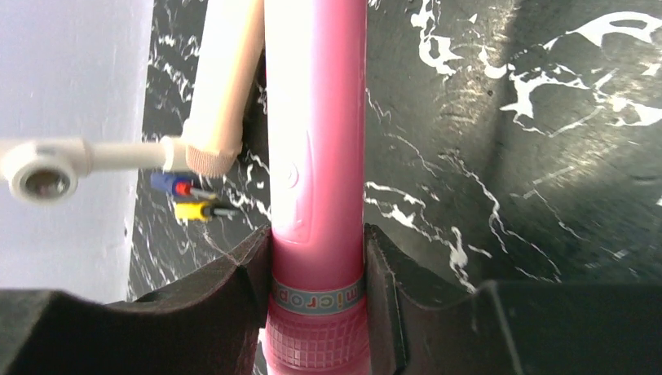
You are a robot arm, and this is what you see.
Measured from the camera, the surface at (46, 60) sits behind the surface at (33, 147) by 8.0 inches.
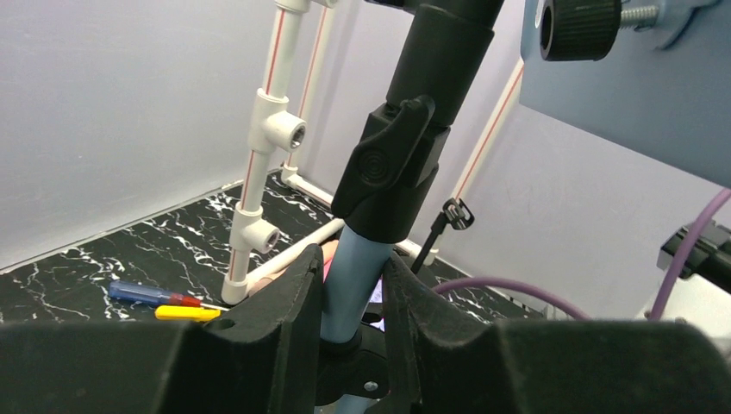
Measured from the camera, the surface at (409, 263) sits behind the surface at (85, 214) by 8.1 inches.
